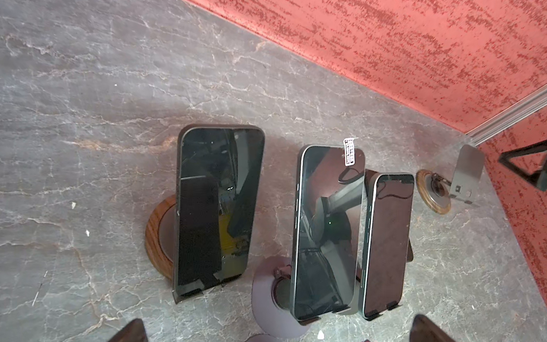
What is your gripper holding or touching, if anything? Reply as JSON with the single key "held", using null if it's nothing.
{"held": null}
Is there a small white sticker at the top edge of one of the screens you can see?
Yes, there is.
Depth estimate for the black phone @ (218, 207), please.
22.3 cm
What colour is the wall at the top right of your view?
The wall is a mottled red.
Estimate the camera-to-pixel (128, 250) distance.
25.8 cm
